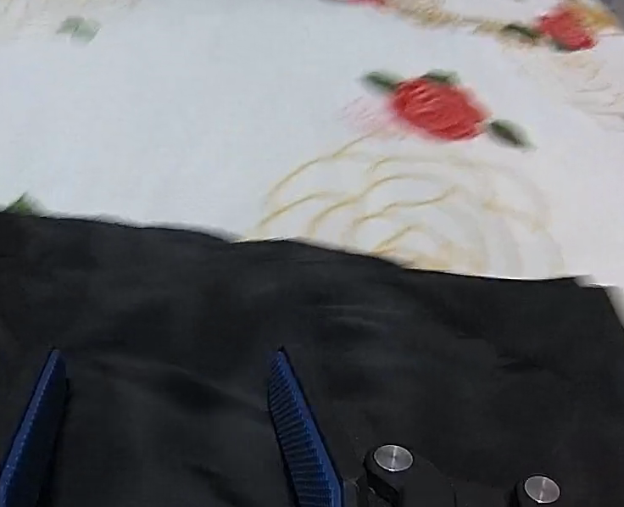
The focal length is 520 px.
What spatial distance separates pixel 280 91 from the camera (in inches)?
15.40

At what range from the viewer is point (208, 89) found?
0.380m

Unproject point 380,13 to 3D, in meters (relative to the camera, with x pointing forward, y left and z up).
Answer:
(0.528, -0.087, 0.256)

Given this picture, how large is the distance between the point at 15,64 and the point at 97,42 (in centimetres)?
7.7

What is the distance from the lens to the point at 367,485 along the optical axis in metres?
0.078

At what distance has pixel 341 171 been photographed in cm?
33.7

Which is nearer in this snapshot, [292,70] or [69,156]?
[69,156]

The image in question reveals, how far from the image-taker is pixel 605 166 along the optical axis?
396 millimetres

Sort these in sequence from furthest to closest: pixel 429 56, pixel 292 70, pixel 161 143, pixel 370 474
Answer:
pixel 429 56
pixel 292 70
pixel 161 143
pixel 370 474

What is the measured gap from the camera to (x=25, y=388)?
8.9 cm

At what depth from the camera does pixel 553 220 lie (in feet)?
1.105

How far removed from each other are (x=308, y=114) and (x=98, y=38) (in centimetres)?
21.5

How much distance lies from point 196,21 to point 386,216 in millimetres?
288

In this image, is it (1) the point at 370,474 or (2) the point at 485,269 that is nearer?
(1) the point at 370,474

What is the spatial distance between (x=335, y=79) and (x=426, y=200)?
148mm

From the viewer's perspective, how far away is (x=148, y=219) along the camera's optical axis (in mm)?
284

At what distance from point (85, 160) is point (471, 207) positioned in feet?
0.833

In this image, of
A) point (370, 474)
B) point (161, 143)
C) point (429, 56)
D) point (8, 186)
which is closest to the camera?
point (370, 474)

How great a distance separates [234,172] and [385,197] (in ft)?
0.316

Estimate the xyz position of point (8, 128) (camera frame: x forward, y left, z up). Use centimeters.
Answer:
(31.9, 21.3, 9.1)

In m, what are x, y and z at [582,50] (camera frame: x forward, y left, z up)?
(0.564, -0.360, 0.240)

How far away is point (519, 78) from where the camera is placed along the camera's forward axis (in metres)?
0.473

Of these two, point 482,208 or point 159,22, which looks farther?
point 159,22
